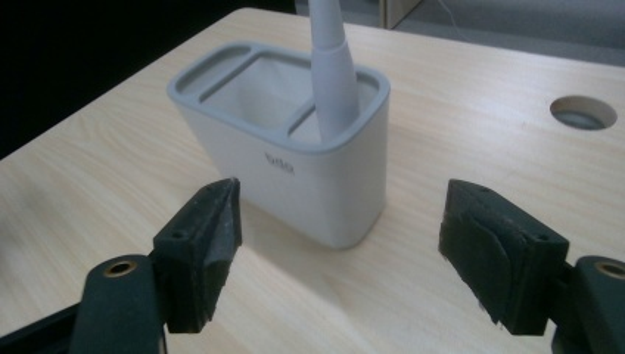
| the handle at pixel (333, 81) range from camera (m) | 0.159 |
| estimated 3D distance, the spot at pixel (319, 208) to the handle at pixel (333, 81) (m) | 0.080 |
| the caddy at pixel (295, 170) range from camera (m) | 0.180 |
